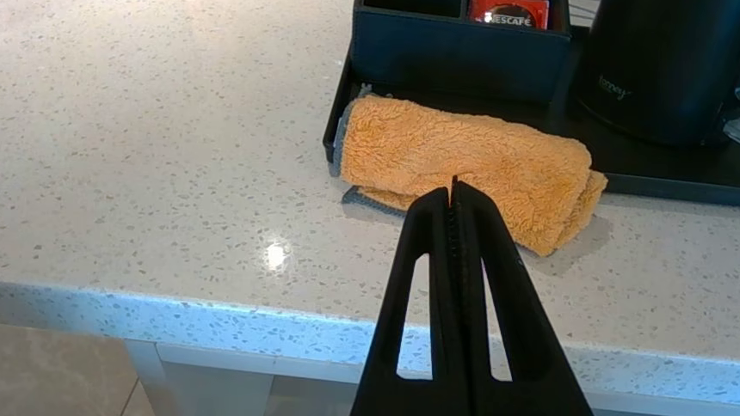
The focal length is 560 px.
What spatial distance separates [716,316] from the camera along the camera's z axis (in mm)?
295

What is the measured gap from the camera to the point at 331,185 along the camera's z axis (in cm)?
35.3

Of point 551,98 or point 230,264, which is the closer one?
point 230,264

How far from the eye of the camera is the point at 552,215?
307 mm

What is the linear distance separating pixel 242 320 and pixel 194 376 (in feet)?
0.325

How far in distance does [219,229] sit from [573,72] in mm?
322

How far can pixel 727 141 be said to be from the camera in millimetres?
409

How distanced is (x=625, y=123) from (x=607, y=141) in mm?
19

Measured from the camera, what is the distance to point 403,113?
32.5 cm

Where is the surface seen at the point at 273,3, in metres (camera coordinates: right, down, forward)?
(-0.091, -0.193, 0.537)

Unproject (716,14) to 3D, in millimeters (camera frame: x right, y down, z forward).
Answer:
(220, -124, 345)

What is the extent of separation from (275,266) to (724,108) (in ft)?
1.093

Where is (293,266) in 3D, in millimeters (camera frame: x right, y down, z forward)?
(-41, 32, 302)

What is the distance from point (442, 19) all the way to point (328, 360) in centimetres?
25.5

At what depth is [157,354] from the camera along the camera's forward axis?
32.6cm

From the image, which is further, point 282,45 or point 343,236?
point 282,45

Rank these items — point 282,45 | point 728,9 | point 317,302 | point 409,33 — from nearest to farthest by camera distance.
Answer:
point 317,302
point 728,9
point 409,33
point 282,45

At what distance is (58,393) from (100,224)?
0.986m

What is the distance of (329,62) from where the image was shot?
0.464 metres

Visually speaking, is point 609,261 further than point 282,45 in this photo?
No

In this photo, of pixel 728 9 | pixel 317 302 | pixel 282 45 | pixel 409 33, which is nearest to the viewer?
pixel 317 302

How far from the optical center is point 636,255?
1.072ft

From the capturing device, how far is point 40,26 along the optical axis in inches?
18.80
